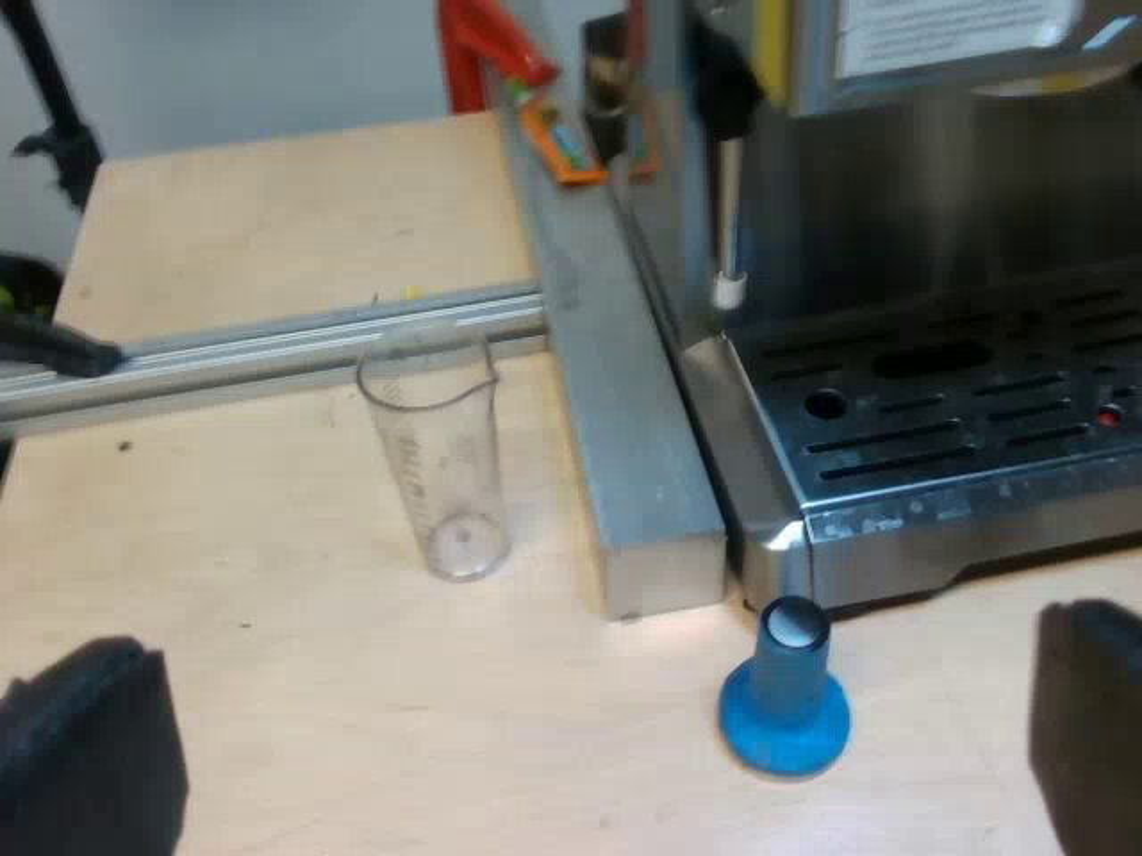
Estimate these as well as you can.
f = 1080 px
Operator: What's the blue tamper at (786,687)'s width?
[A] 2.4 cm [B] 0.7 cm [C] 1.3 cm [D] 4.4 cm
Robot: D
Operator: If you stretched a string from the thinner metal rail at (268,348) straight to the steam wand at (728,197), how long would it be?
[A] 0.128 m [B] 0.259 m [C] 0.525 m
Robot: B
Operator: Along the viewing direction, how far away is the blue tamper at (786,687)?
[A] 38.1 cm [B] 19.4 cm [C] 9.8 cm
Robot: A
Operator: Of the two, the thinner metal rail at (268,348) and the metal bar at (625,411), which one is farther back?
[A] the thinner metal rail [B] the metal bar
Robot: A
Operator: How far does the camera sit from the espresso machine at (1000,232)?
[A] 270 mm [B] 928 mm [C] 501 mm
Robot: C
